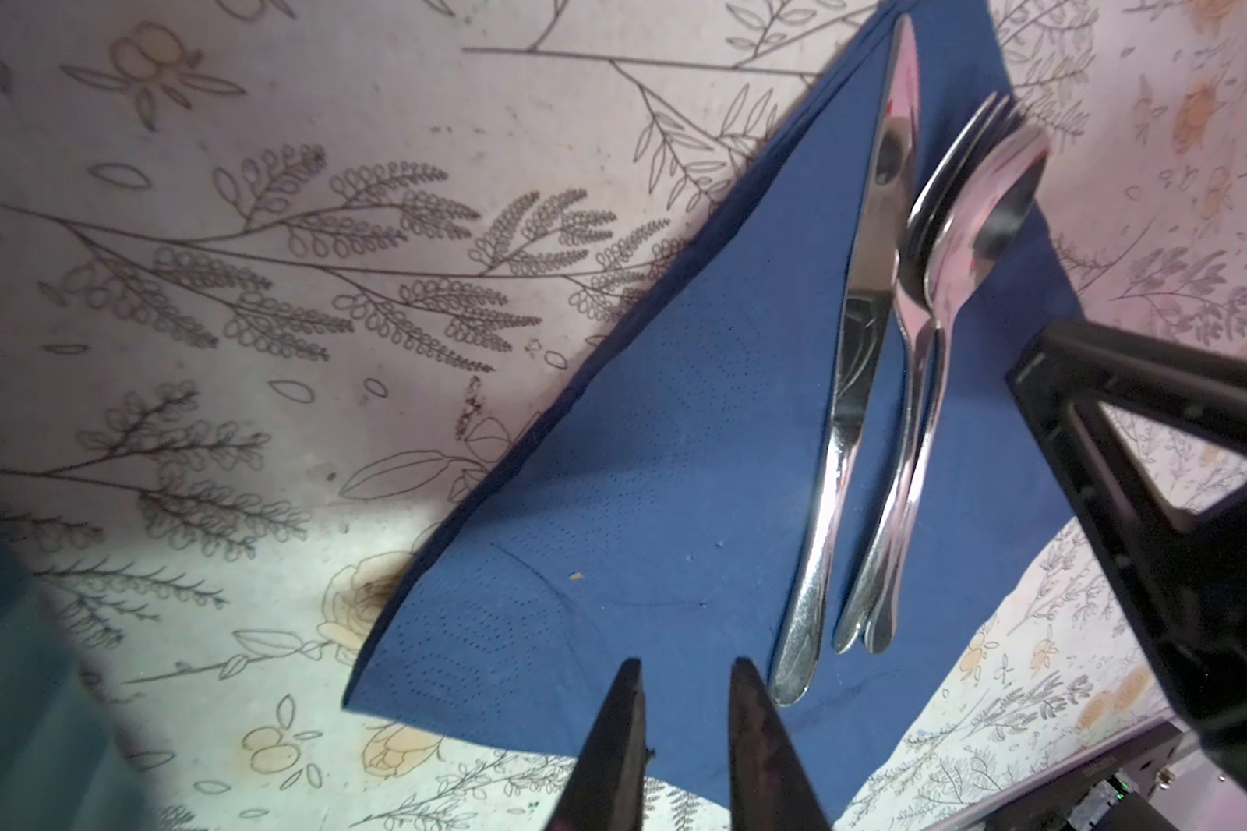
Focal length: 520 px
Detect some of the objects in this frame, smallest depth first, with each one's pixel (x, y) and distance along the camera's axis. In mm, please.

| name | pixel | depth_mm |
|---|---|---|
| silver spoon | [925, 220] | 134 |
| silver spoon | [991, 207] | 134 |
| silver table knife | [873, 263] | 135 |

